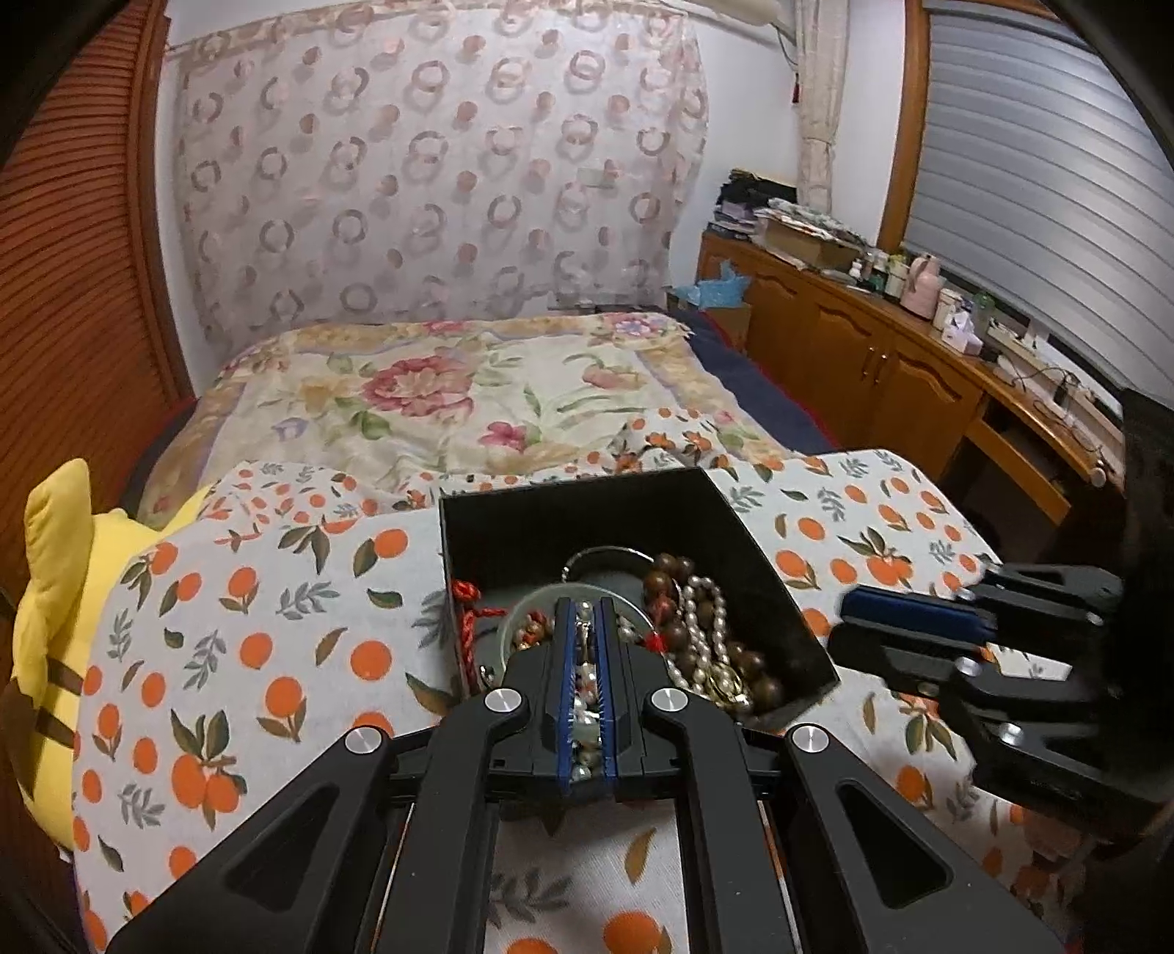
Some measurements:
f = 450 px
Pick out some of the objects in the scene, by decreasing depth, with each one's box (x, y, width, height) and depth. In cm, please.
- cardboard box: [704, 304, 48, 49], 168.6 cm
- blue plastic bag: [675, 260, 76, 49], 167.1 cm
- cardboard box: [754, 218, 107, 54], 132.3 cm
- pink kettle: [900, 255, 44, 65], 115.7 cm
- floral blanket: [138, 313, 654, 215], 85.8 cm
- silver bangle: [561, 546, 120, 58], 23.6 cm
- black box: [440, 468, 399, 262], 20.9 cm
- pearl necklace: [666, 575, 88, 143], 16.6 cm
- red string: [451, 580, 56, 111], 15.5 cm

